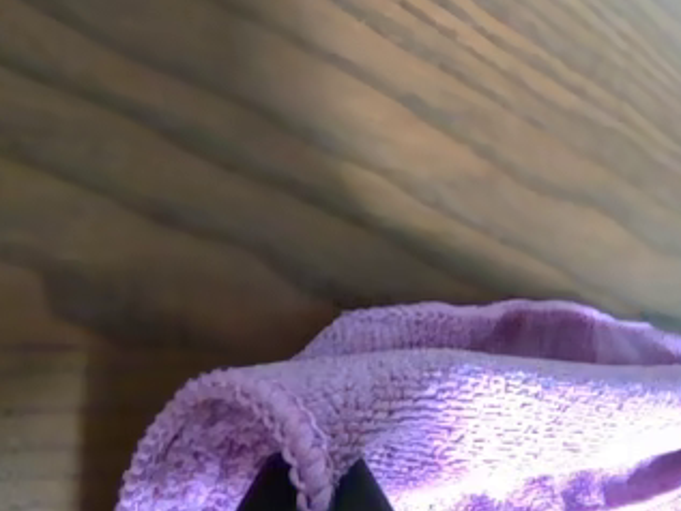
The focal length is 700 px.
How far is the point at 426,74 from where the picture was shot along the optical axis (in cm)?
16.4

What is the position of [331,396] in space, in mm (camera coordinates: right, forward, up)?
(-2, 110, -22)

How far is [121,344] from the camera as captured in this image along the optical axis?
0.12 m

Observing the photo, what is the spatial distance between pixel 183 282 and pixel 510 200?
4.13 inches

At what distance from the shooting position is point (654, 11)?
0.24m

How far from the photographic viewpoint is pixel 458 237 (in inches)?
7.12

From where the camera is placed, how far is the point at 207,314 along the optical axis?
0.425 feet

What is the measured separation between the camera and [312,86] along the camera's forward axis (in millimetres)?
140

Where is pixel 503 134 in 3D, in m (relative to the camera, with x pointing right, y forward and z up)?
(0.043, 0.189, 0.033)

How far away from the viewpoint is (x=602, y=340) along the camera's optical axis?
0.734ft

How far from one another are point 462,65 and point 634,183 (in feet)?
0.35

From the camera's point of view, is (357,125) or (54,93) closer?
(54,93)

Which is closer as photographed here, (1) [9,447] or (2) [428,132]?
(1) [9,447]

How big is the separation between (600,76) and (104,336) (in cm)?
17.6

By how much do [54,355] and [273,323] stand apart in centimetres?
4.5

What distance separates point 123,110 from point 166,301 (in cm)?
3.4

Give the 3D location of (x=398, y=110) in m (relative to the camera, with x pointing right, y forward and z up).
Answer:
(0.013, 0.159, 0.033)

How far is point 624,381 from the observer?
0.20 metres

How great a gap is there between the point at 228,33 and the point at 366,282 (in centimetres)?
6.3

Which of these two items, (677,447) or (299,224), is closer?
(299,224)

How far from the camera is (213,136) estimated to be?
0.412ft

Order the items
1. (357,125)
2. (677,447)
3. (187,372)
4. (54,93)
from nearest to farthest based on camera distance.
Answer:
(54,93) < (187,372) < (357,125) < (677,447)

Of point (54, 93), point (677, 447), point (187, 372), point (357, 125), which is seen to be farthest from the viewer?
point (677, 447)
